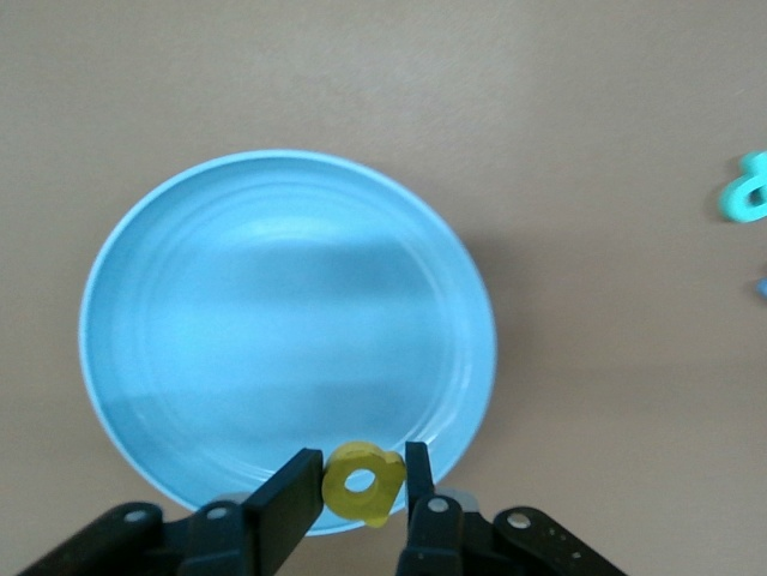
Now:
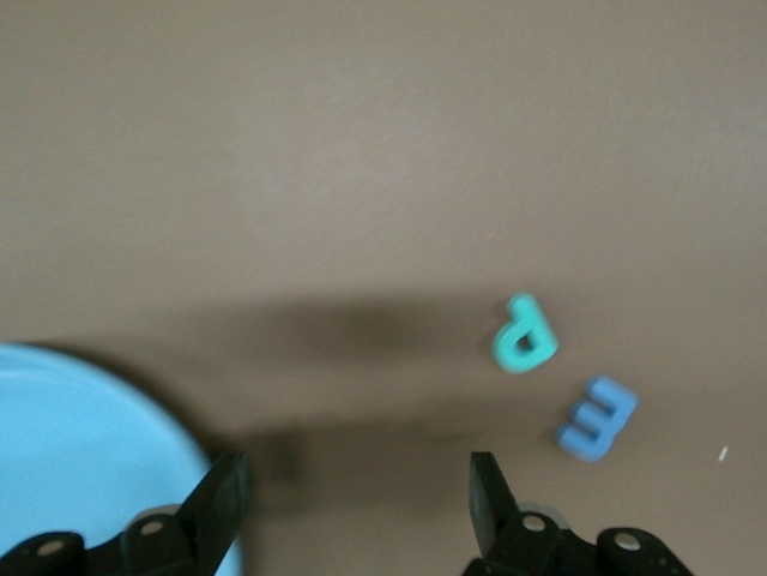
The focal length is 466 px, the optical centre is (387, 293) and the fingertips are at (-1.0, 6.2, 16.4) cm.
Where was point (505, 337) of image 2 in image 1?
[738, 189]
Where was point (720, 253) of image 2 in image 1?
out of view
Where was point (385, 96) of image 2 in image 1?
out of view
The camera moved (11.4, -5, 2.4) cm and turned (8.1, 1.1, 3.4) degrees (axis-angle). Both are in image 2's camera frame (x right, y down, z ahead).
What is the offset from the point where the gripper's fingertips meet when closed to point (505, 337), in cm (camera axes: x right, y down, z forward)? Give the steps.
In image 1: (738, 189)
Lens distortion: small
With the camera's turn undone = (738, 189) rotated by (-8.1, -1.1, -3.4) degrees = (712, 238)
Parallax in x = 712 - 505 = 207 px
Pixels from centre = 712 - 387 = 325 px
Depth = (focal length * move right - pixels from centre * move ahead) / parallax = (466 * 11.4 - 325 * 2.4) / 207 = (5312.4 - 780) / 207 = 4532.4 / 207 = 21.9 cm
Right of the camera = (x - centre x) * depth / focal length = (505 - 387) * 21.9 / 466 = 5.5 cm
Down from the camera = (y - centre y) * depth / focal length = (337 - 293) * 21.9 / 466 = 2.1 cm
From the fingertips = (right, down, depth) - fingertips = (5.5, 2.1, 21.9) - (-1.0, 6.2, 16.4) = (6.5, -4.1, 5.5) cm
Between the fingers? no
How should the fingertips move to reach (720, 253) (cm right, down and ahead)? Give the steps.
In image 1: out of view, so can't triangulate
Depth by eye ~ 22.4 cm
Right of the camera ~ 16.2 cm
Down from the camera ~ -1.9 cm
From the fingertips = (right, down, depth) - fingertips = (16.2, -1.9, 22.4) - (-1.0, 6.2, 16.4) = (17.2, -8.1, 6.0) cm
Between the fingers? no
